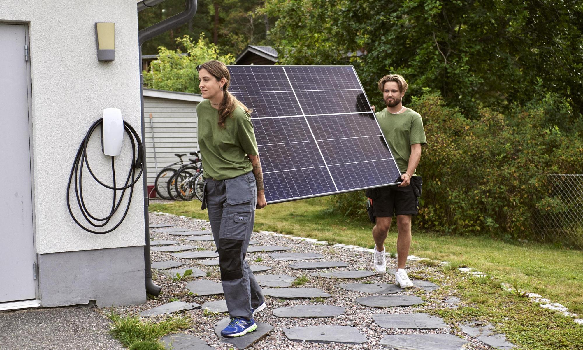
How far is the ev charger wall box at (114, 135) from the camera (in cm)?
425.4
